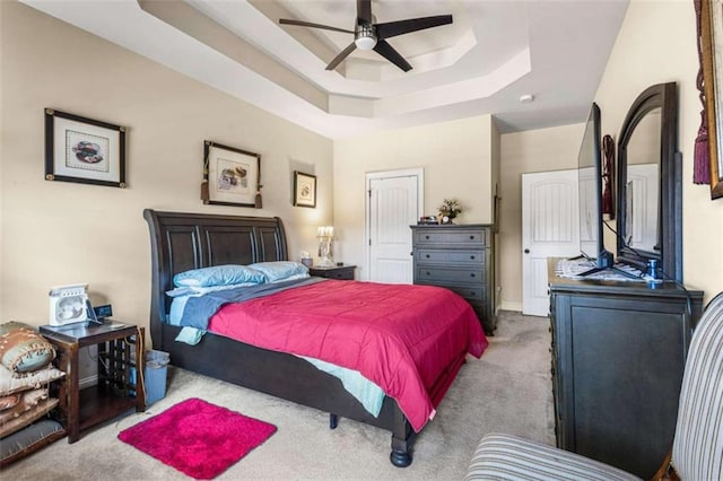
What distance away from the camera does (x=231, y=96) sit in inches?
148

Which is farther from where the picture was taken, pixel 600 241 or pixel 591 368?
pixel 600 241

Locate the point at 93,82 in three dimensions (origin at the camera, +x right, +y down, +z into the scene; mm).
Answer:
(-2093, -1229, 2617)

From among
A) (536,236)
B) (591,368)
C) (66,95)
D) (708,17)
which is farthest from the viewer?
(536,236)

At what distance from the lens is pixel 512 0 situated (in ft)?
8.59

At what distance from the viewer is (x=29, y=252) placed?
2.28 m

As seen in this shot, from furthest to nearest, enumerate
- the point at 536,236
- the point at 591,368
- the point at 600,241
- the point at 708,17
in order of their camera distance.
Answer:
1. the point at 536,236
2. the point at 600,241
3. the point at 591,368
4. the point at 708,17

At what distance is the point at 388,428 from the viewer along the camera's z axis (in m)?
1.85

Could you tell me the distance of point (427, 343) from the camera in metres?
2.07

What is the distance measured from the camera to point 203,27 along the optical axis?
9.05 ft

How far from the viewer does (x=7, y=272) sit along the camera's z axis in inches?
86.0

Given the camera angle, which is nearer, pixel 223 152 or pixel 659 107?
pixel 659 107

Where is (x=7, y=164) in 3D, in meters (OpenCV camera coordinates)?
(-2.31, -0.50, 2.19)

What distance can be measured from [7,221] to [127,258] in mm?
774

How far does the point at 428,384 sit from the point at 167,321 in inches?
88.6

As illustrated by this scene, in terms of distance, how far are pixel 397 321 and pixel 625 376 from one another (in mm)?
1090

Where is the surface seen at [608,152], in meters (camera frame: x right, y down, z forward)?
(1.98, -0.70, 2.69)

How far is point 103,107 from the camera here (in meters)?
2.68

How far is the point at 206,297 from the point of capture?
2652mm

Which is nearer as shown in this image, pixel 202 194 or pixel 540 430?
pixel 540 430

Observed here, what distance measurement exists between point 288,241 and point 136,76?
2.42 metres

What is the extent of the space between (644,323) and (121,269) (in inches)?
136

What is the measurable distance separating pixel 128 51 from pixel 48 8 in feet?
1.81
